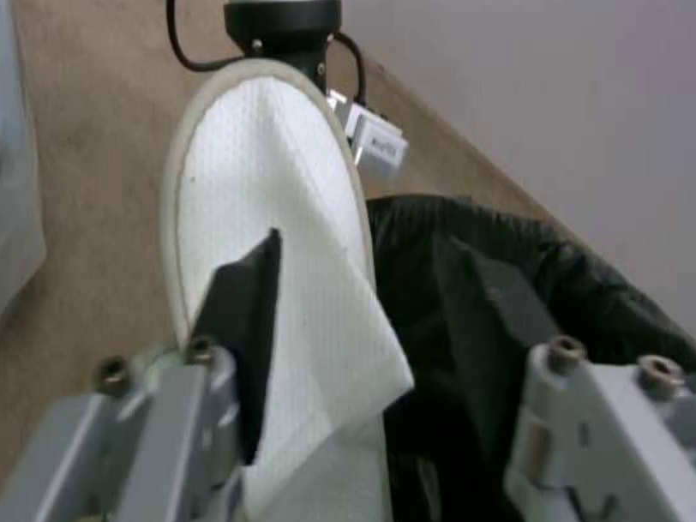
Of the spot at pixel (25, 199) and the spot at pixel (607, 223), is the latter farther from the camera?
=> yep
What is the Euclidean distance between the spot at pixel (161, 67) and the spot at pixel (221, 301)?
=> 0.658 meters
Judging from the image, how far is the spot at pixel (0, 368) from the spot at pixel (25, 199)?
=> 0.149 meters
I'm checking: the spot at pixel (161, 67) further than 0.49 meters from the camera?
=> yep
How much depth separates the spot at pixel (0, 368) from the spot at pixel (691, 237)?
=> 0.546 meters
